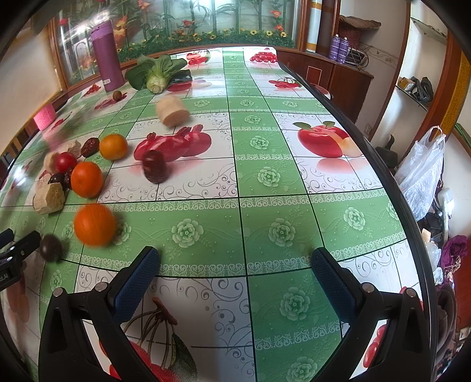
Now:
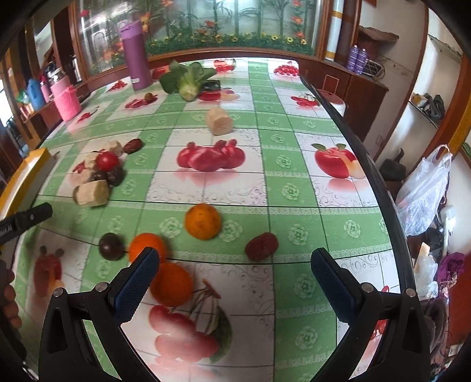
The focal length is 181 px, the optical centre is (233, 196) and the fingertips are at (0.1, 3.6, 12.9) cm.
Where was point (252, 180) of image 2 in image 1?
[219, 167]
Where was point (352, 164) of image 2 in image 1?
[345, 142]
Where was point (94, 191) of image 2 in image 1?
[47, 195]
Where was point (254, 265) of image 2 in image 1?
[221, 279]
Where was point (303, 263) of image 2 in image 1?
[291, 272]
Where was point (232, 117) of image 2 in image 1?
[200, 103]
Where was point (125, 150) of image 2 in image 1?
[84, 149]
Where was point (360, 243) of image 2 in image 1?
[367, 236]
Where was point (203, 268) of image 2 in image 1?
[154, 283]
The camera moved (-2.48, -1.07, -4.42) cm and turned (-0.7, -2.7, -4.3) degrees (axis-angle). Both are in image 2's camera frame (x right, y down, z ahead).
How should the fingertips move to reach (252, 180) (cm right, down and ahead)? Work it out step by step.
In image 1: (219, 167)
Lens distortion: small
With the camera's turn undone = (219, 167) rotated by (0.7, 2.7, 4.3) degrees = (230, 164)
Disparity in x = 230 - 252 = -22 px
Pixels from centre = 230 - 233 = -3 px
Depth = (focal length * move right - pixels from centre * move ahead) / disparity = (181 * (-2.48) - (-3) * (-4.42)) / (-22) = (-448.88 - 13.26) / (-22) = -462.14 / (-22) = 21.0 cm
Right of the camera = (x - centre x) * depth / focal length = (252 - 233) * 21.0 / 181 = 2.2 cm
Down from the camera = (y - centre y) * depth / focal length = (180 - 196) * 21.0 / 181 = -1.9 cm
From the fingertips = (right, down, depth) - fingertips = (2.2, -1.9, 21.0) - (0.1, 3.6, 12.9) = (2.1, -5.5, 8.1) cm
Would the fingertips close on that exact spot? no
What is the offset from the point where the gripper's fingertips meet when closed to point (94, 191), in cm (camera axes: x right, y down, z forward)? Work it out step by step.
In image 1: (47, 195)
Lens distortion: too large to triangulate
Depth ~ 16.0 cm
Right of the camera ~ -15.8 cm
Down from the camera ~ -0.5 cm
From the fingertips = (right, down, depth) - fingertips = (-15.8, -0.5, 16.0) - (0.1, 3.6, 12.9) = (-15.9, -4.1, 3.1) cm
Would the fingertips close on that exact spot? no
